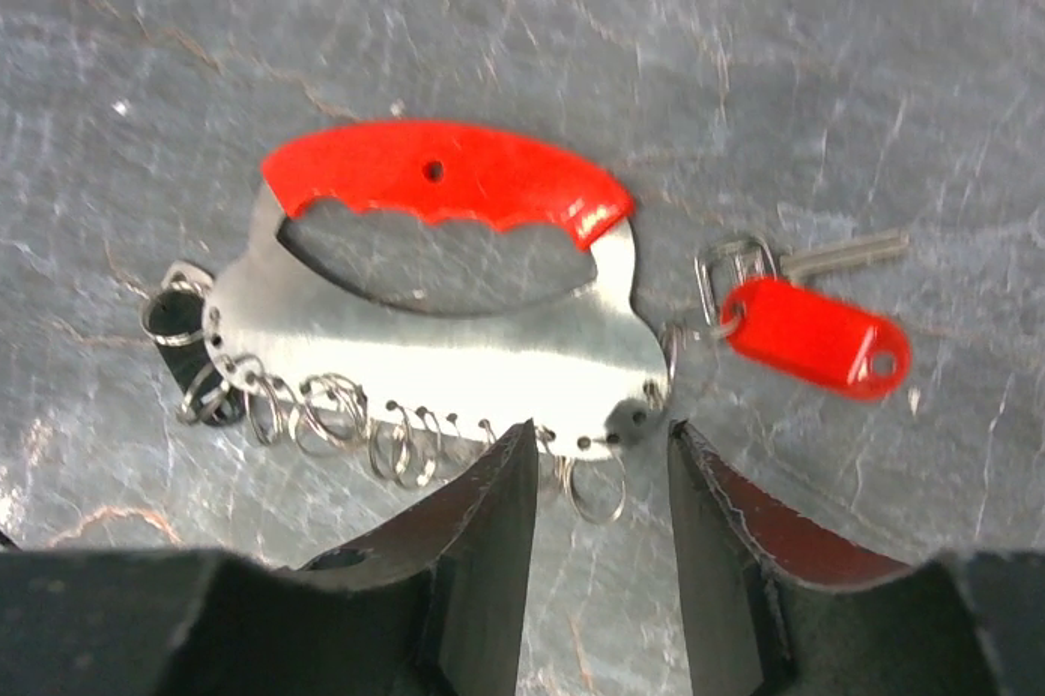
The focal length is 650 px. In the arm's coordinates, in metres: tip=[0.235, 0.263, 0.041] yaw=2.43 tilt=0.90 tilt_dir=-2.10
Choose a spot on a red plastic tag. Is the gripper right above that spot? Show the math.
Red plastic tag: pixel (805, 331)
Spot straight below the gripper: (629, 422)
Error right in the image ≈ 0.047 m
Error up in the image ≈ 0.025 m
Image right, in the arm's axes = (cos(yaw), sin(yaw)) = (cos(2.43), sin(2.43)) = (-0.757, 0.653)
Image up, in the arm's axes = (-sin(yaw), cos(yaw)) = (-0.653, -0.757)
Move = error right · image right + error up · image up = 0.047 · (-0.757, 0.653) + 0.025 · (-0.653, -0.757) = (-0.052, 0.012) m
Target = tip + move = (0.235, 0.263) + (-0.052, 0.012) = (0.183, 0.275) m
Length of the move = √((-0.052)² + 0.012²) = 0.053 m
Lined up (within 0.02 m)? 0.053 ≥ 0.02, so no
